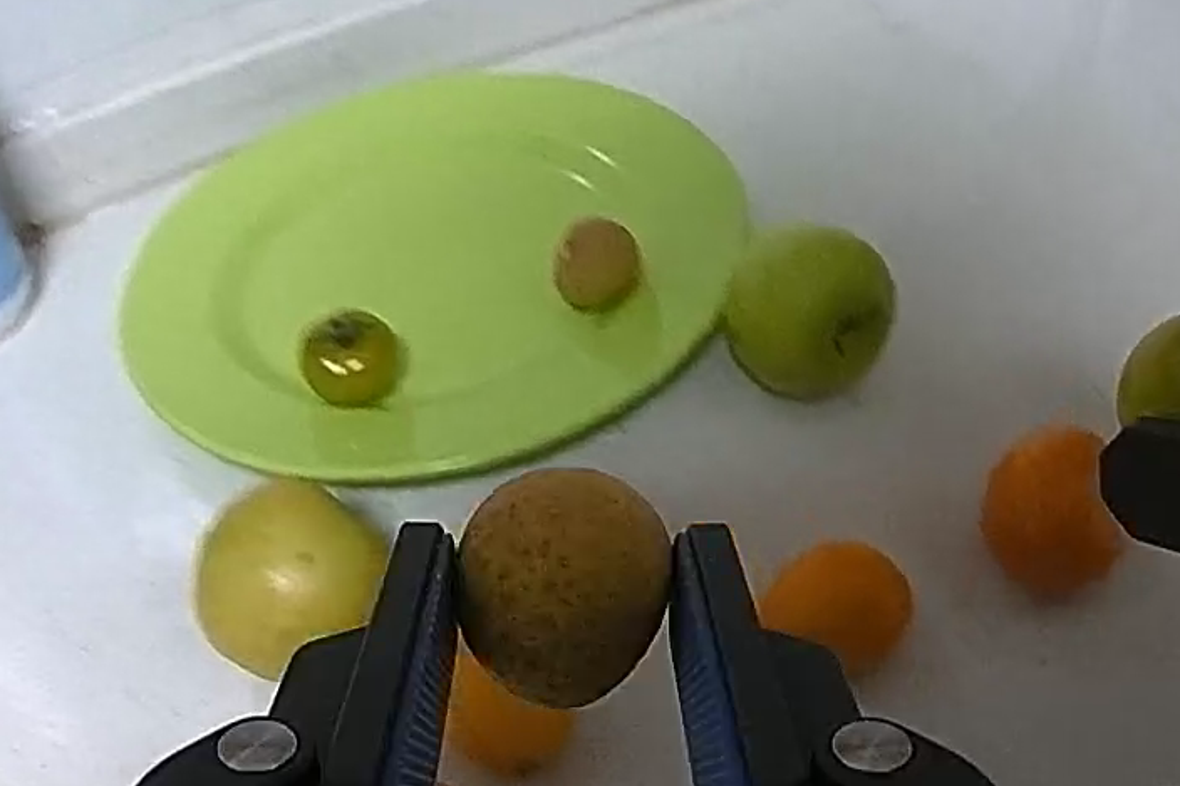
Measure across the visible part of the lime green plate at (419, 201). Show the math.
Actual size ≈ 21.7 cm
Opposite edges: (128, 366), (744, 191)
Size in the image = sqrt((744 - 128)^2 + (366 - 191)^2) = 640 px
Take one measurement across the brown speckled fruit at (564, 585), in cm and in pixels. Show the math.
Actual size ≈ 2.8 cm
Opposite edges: (564, 470), (564, 708)
Size in the image = 708 - 470 = 238 px
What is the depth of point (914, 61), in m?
0.45
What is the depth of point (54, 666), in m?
0.25
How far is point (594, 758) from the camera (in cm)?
22.0
